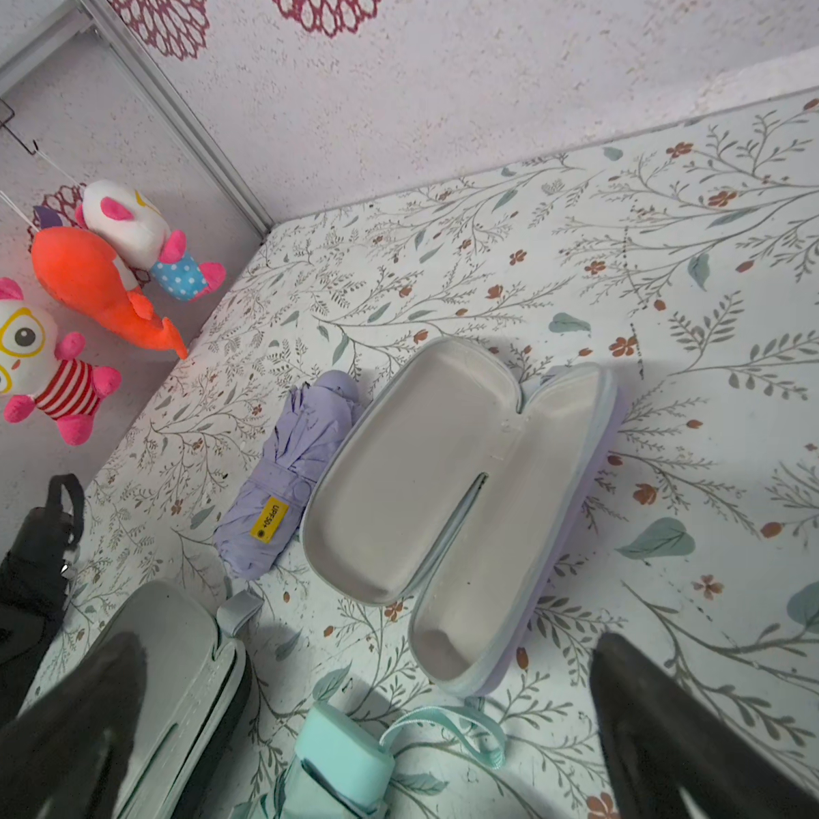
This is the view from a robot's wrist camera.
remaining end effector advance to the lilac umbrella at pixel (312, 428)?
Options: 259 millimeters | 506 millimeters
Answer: 259 millimeters
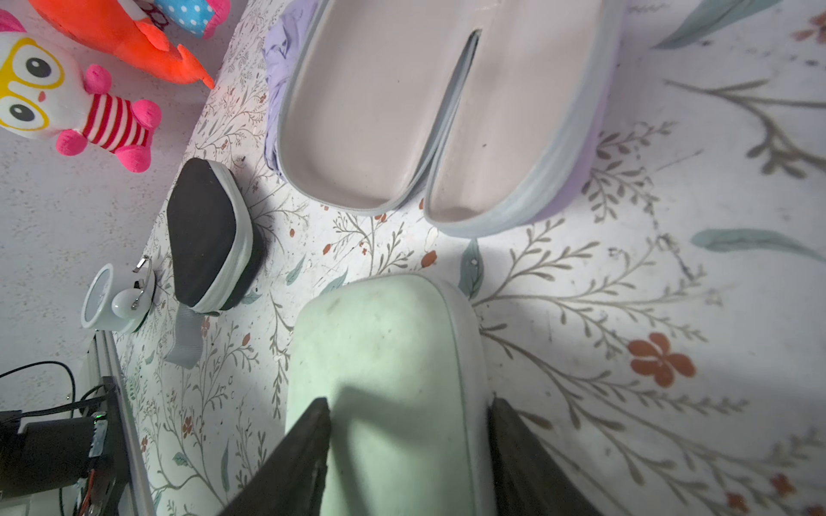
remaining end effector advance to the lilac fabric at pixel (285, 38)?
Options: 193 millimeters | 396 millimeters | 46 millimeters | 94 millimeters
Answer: 193 millimeters
